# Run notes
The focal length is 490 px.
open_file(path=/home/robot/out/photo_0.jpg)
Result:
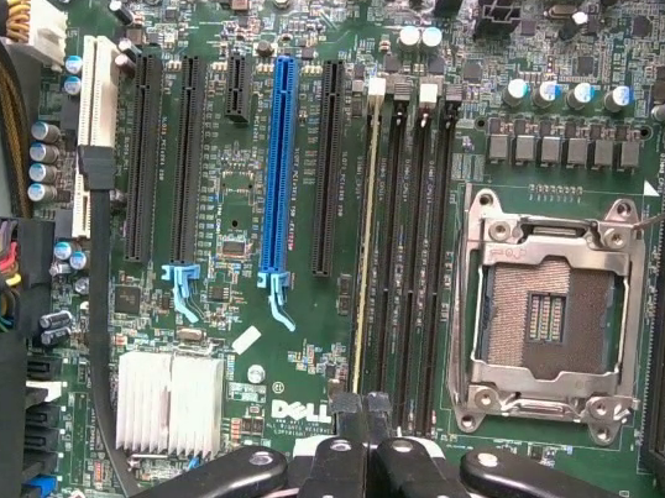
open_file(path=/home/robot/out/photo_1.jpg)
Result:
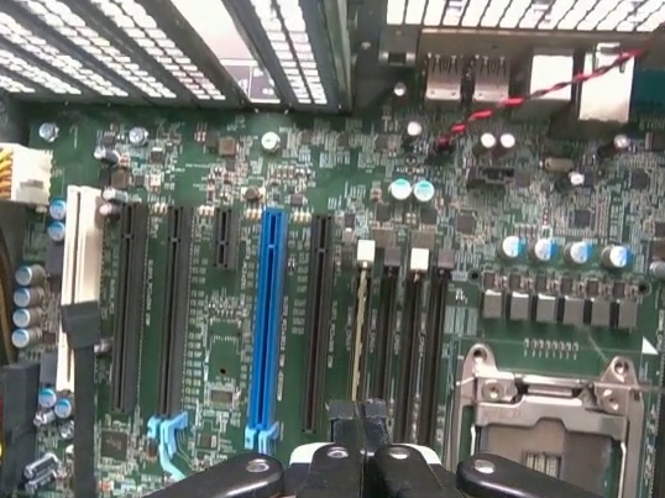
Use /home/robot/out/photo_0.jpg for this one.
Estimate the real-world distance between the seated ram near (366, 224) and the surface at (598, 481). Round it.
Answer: That's roughly 6 inches.
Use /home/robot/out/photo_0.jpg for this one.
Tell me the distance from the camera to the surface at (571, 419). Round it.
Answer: Depth: 8 inches.
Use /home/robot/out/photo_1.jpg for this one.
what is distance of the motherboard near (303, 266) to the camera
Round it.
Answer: Somewhere near 8 inches.
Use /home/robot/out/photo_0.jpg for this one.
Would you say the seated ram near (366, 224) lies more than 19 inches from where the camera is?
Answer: nope
